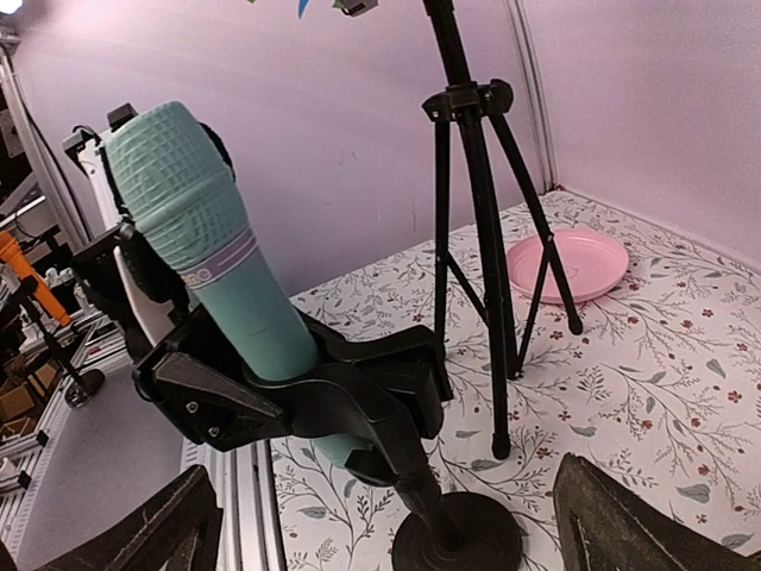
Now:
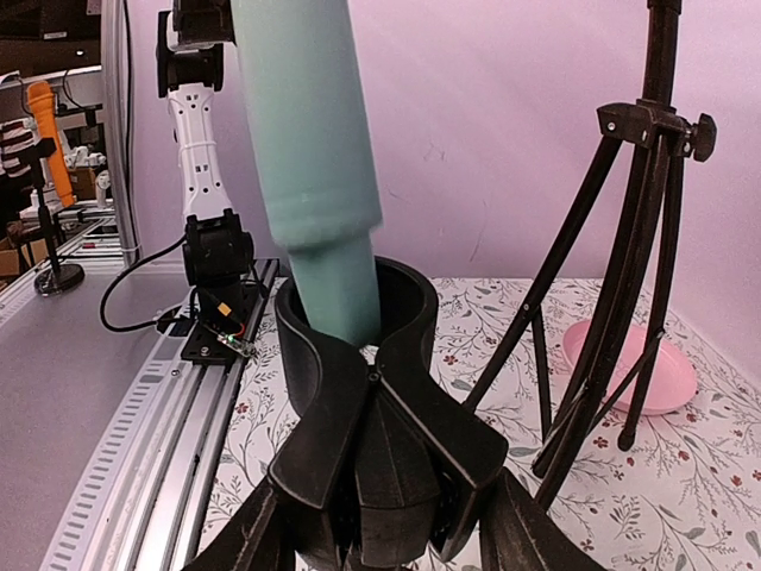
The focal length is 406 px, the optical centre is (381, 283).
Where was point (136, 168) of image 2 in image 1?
hidden
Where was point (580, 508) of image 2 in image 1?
[551, 390]
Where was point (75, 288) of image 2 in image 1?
[102, 388]
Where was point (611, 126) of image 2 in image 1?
[435, 114]
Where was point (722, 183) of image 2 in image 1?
[599, 79]
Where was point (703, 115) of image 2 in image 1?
[493, 81]
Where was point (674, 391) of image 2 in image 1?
[612, 271]
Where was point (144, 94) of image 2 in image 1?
[91, 207]
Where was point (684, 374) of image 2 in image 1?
[617, 253]
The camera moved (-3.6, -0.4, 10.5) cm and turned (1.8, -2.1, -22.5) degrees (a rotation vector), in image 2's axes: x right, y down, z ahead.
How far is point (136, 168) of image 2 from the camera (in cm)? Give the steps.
In image 1: hidden, so can't triangulate
Depth by eye ≈ 63.3 cm
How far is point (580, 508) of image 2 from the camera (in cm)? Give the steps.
In image 1: (551, 390)
Lens distortion: too large to triangulate
Depth by eye ≈ 28.9 cm
